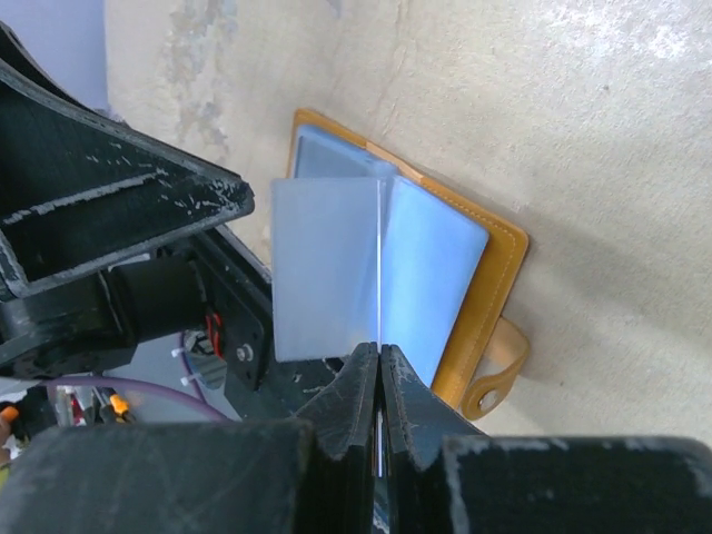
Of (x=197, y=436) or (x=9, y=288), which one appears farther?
(x=9, y=288)

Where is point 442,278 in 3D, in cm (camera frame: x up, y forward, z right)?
(-0.5, 21.0, 3.8)

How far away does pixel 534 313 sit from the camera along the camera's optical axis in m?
0.193

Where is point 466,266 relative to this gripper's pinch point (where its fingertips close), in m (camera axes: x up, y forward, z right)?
(0.028, 0.050, 0.038)

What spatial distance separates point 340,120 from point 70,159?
13.5cm

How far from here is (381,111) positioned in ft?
0.770

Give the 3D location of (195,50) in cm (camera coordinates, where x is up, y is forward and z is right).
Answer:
(15.8, 36.1, -11.7)

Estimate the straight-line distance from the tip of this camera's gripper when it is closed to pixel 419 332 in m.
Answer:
0.081

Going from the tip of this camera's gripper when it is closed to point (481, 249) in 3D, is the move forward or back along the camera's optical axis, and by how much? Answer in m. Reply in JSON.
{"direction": "forward", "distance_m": 0.044}

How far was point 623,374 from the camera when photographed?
0.558 ft

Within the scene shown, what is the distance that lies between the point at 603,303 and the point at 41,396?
1580 mm

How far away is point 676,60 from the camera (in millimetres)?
139

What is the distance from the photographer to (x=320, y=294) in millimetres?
169

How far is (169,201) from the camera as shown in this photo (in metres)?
0.173

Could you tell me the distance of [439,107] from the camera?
20.8cm

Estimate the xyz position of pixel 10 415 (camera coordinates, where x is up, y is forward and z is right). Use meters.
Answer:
(-0.415, 1.394, -0.962)

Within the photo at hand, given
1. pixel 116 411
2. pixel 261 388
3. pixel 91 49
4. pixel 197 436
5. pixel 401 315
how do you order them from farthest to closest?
1. pixel 116 411
2. pixel 91 49
3. pixel 261 388
4. pixel 401 315
5. pixel 197 436

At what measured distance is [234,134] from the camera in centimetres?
34.3

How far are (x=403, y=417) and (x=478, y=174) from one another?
5.49 inches

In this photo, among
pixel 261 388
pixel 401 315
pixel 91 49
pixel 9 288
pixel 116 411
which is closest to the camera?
pixel 9 288

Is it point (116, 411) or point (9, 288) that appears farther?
point (116, 411)

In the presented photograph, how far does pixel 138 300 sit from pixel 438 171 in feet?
0.815

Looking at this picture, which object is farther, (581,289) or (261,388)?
(261,388)

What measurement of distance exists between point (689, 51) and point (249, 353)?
317 millimetres

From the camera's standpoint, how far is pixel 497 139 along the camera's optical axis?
0.190 meters

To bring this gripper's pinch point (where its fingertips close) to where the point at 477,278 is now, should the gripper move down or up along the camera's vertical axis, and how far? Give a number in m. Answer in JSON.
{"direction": "up", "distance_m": 0.023}

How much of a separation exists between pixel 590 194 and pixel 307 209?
0.100 m
